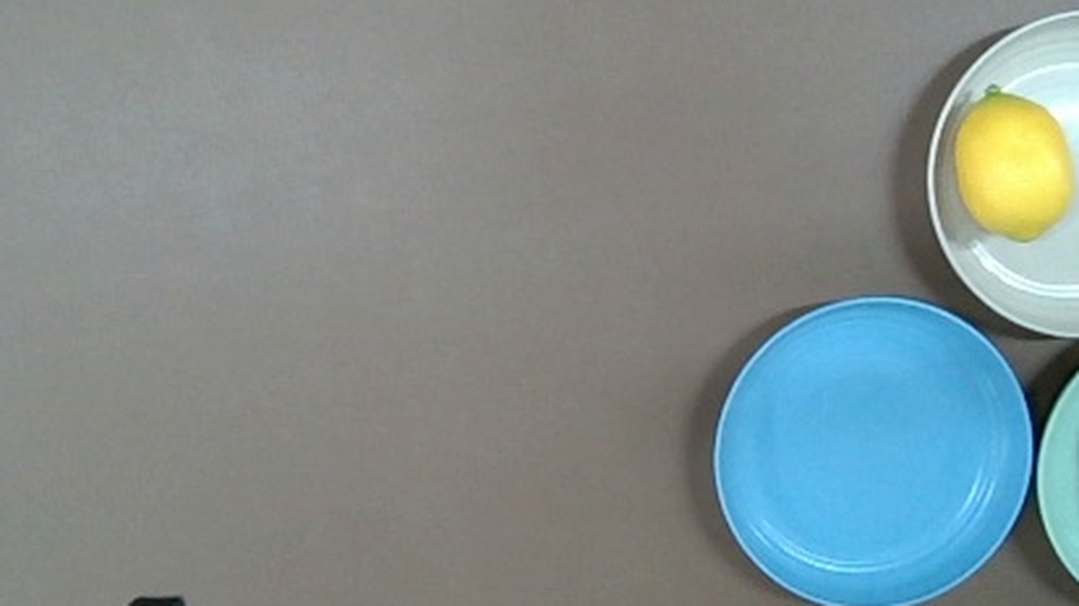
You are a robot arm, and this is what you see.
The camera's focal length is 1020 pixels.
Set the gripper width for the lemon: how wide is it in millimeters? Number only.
67

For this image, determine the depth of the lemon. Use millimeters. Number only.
569

